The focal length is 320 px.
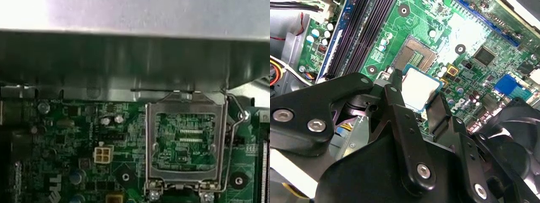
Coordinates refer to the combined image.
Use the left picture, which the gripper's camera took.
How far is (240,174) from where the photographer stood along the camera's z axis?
20.6 cm

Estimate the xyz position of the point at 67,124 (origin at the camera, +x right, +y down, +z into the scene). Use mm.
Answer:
(-45, 15, 216)

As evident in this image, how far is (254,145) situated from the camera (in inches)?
8.13

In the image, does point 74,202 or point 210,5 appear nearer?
point 210,5

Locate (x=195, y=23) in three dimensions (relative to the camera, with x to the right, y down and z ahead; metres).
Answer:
(0.014, -0.017, 0.072)

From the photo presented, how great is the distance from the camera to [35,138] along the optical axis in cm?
21.8

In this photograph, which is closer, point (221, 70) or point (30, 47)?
point (30, 47)

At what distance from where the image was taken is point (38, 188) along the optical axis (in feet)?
0.71

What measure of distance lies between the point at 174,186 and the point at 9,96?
126 mm

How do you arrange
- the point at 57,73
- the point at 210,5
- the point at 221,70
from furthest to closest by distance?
the point at 57,73
the point at 221,70
the point at 210,5

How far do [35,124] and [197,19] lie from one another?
17.0cm

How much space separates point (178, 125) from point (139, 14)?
0.14m

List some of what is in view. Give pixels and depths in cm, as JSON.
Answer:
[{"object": "green motherboard", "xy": [79, 163], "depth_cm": 21.0}]

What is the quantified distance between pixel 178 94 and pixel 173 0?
11.4cm

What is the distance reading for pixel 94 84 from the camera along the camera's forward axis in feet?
0.66

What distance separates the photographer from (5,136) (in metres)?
0.19

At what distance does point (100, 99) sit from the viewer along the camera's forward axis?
0.22 m

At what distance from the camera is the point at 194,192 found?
207mm
